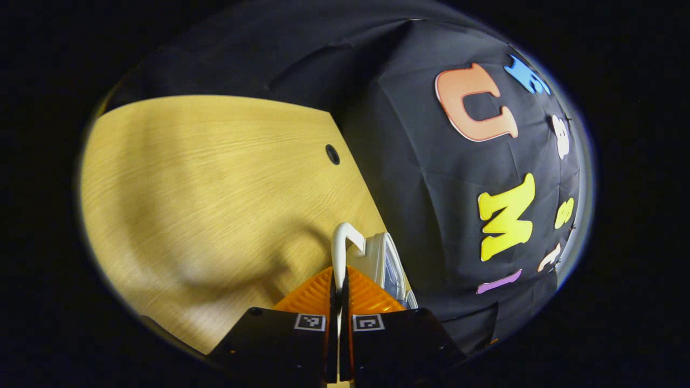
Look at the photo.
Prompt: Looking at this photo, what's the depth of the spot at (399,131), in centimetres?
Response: Approx. 42 cm.

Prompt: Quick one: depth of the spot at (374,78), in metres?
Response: Approx. 0.36 m.

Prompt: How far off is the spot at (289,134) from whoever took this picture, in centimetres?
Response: Approx. 23 cm.

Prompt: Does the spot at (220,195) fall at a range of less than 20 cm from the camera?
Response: Yes.

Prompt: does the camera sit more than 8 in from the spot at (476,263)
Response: Yes.

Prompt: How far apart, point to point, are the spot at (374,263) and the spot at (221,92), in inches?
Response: Approx. 23 in.

